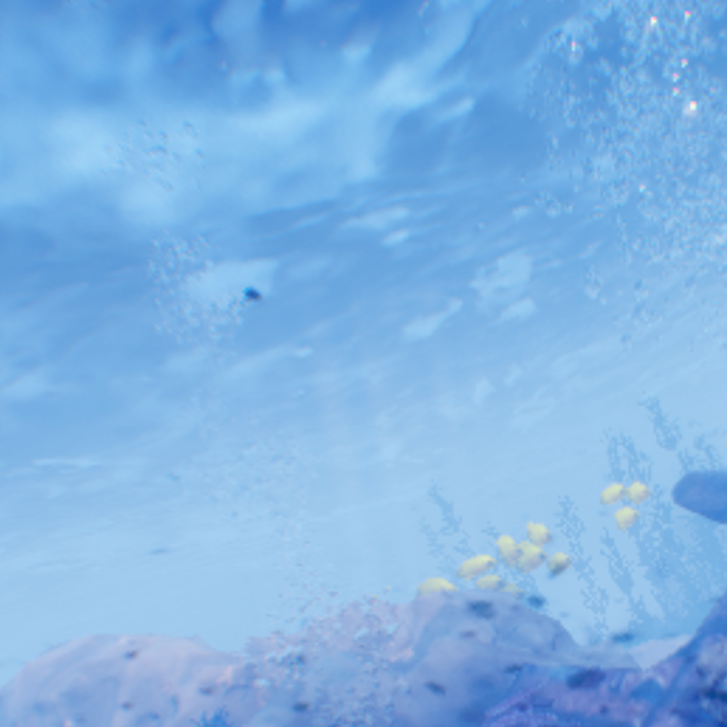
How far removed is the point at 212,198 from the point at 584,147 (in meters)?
8.55

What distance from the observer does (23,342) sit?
23.2 meters

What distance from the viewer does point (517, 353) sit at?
3781cm

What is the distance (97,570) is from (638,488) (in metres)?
41.9

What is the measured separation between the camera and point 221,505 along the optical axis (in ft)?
156

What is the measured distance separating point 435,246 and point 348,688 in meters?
14.3

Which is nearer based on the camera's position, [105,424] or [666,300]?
[105,424]

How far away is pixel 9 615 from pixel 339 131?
48.2 m

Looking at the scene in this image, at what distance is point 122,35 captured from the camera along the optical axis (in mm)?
14916

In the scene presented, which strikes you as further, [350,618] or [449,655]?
[350,618]

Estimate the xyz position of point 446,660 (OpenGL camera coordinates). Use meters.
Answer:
(1.22, -4.53, -13.33)

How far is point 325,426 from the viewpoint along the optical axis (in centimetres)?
3921

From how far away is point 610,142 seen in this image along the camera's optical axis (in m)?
22.2

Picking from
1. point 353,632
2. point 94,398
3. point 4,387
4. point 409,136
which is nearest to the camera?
point 353,632

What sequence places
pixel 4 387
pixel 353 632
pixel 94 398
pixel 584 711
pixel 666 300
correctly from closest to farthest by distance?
pixel 584 711 < pixel 353 632 < pixel 4 387 < pixel 94 398 < pixel 666 300

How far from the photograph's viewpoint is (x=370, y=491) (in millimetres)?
58660

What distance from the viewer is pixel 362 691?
42.7ft

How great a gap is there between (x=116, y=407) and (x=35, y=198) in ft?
39.2

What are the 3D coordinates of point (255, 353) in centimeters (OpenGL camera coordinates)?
(-289, 3, -2843)

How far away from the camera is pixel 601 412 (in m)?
59.5

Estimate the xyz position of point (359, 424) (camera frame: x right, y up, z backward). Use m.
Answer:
(0.02, -2.82, -40.63)

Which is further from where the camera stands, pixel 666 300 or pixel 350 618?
pixel 666 300

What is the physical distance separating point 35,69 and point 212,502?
3308 cm
